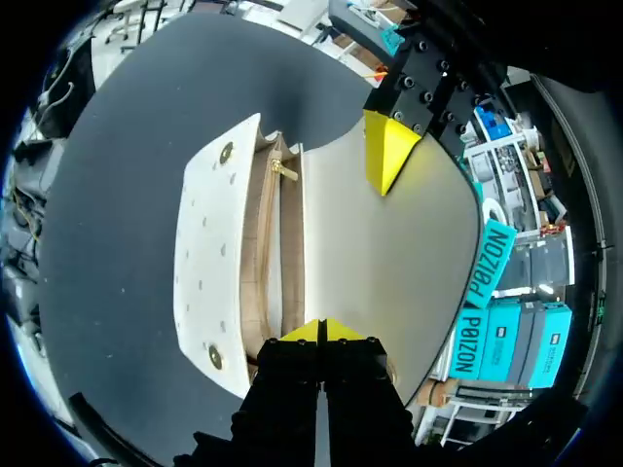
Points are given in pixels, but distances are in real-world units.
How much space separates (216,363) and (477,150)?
304.2 cm

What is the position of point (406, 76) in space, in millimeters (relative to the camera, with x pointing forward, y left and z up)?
(63, -37, 72)

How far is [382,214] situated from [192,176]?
187mm

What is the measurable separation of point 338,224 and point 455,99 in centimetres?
10.8

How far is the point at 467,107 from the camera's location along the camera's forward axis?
7.6 cm

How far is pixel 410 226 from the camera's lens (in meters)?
0.09

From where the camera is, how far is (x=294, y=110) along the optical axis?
1.009 feet

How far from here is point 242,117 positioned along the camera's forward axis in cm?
24.9

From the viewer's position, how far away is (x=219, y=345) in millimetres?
118

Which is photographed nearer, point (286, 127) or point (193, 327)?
point (193, 327)

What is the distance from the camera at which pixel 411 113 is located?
0.07 m

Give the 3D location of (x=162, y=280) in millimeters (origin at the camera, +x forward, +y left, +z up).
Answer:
(171, 173, -42)

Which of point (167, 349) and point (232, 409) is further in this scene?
point (232, 409)

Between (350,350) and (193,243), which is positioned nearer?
(350,350)

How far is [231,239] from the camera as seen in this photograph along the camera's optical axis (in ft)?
0.39

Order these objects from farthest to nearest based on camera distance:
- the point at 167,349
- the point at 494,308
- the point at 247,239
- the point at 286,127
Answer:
the point at 494,308
the point at 286,127
the point at 167,349
the point at 247,239

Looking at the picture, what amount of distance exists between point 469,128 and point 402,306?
127.42 inches

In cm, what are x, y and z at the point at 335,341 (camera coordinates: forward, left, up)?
(8.2, -0.6, -4.3)

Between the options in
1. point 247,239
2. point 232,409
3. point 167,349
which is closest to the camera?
point 247,239

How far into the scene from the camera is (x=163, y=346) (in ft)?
0.51

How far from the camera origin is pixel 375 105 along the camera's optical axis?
0.08 metres

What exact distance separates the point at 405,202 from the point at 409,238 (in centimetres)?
1.7

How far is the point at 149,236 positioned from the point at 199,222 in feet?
0.29
